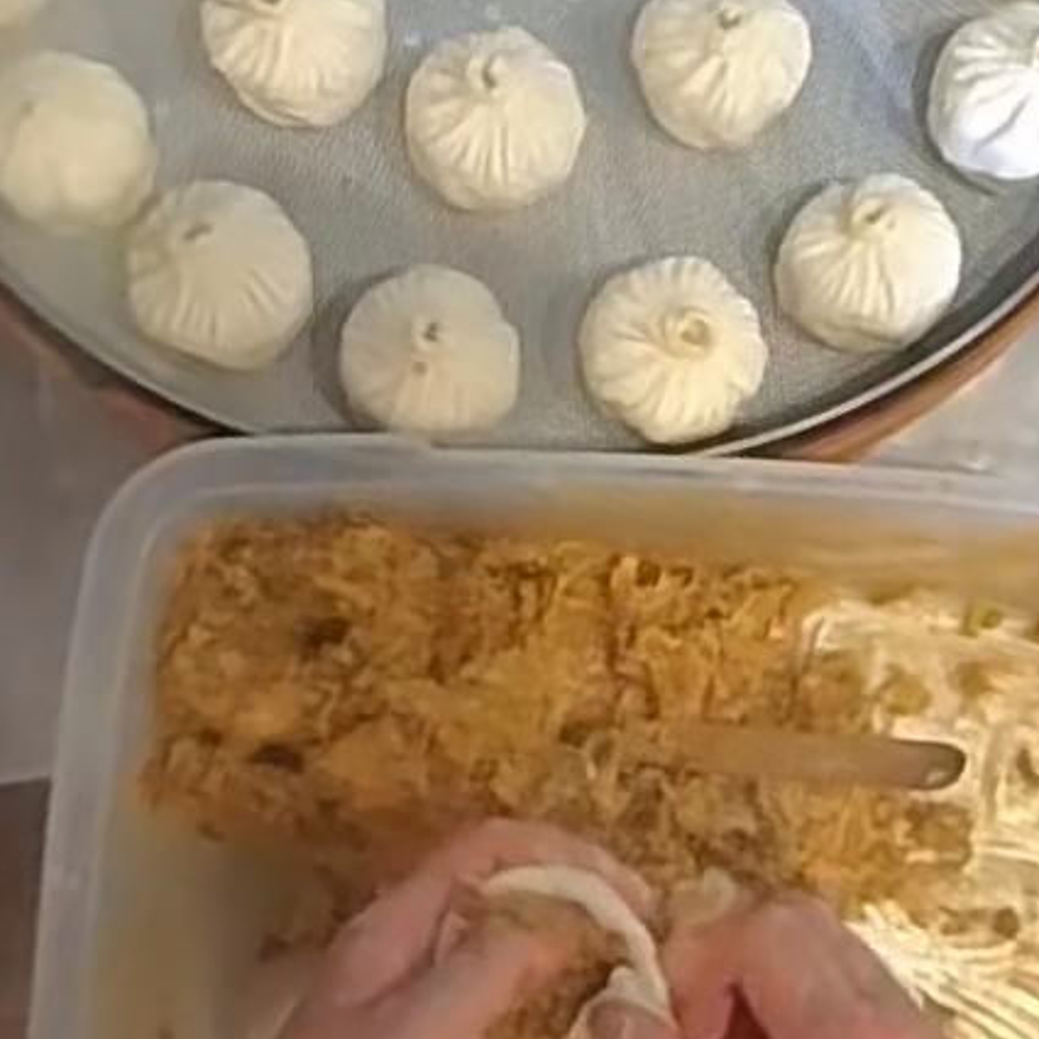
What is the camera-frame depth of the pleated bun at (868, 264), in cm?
57.0
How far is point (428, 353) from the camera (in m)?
0.532
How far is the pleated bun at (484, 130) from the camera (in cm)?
57.3
